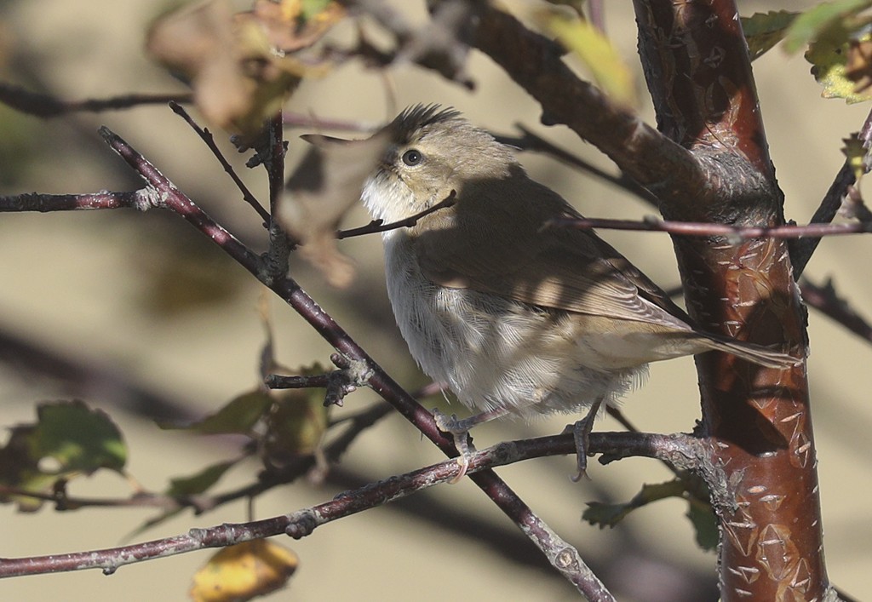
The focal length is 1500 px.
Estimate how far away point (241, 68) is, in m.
0.253
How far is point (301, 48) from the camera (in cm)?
25.1
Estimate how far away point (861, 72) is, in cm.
28.6
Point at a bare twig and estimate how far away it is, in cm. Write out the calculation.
Location: (375, 379)
Edges: (104, 128), (610, 599)
Apparent size = √((610 - 104)² + (599 - 128)²) = 691 px
True size ≈ 15.5 cm
Depth = focal length × true size / apparent size = 1500 × 15.5 / 691 = 33.6 cm
